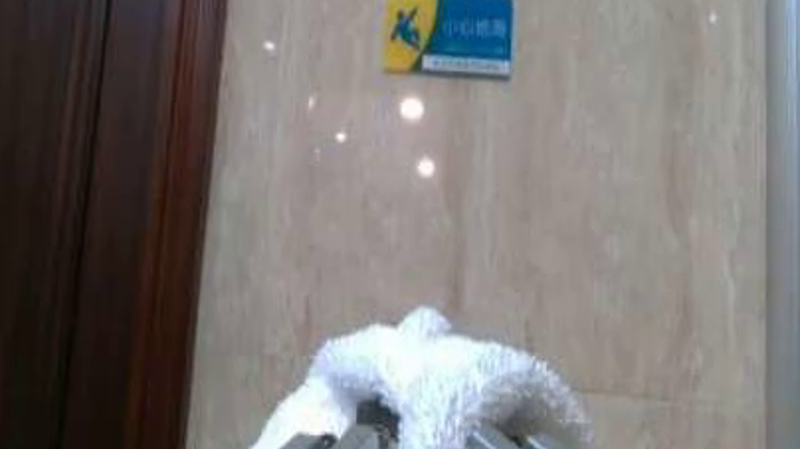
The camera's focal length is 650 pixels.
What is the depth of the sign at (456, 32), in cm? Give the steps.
Physical size: about 12.2 cm
Opposite edges: (385, 29), (512, 35)
Size in the image = sqrt((512 - 385)^2 + (35 - 29)^2) = 127 px
Depth = focal length * physical size / size in the image = 650 * 12.2 / 127 = 62.4 cm
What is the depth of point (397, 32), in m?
0.629
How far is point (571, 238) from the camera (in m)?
0.579
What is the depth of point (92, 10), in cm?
74.6
